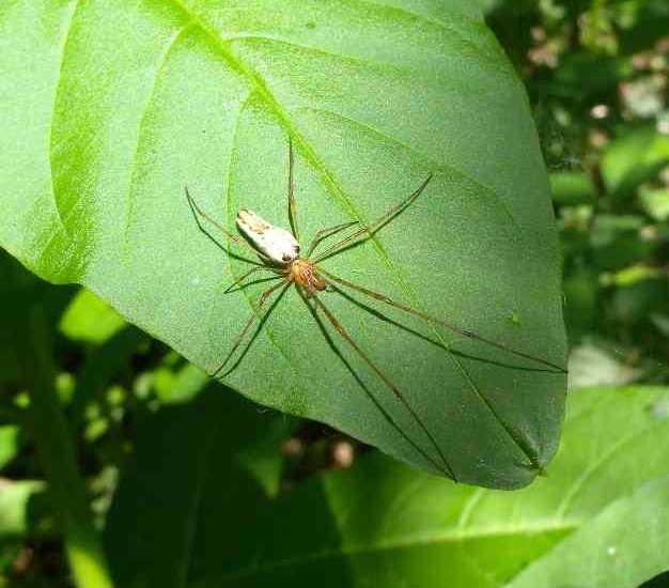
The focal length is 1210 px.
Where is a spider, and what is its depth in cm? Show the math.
Position in the image: (320, 279)
Edges: (185, 189), (563, 372)
Span in the image = sqrt((563 - 185)^2 + (372 - 189)^2) = 420 px
Real span: about 3.2 cm
Distance = focal length * real span / span in the image = 1210 * 3.2 / 420 = 9.2 cm
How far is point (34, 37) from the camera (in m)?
0.087
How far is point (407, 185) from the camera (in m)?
0.086
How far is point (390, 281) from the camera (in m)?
0.086
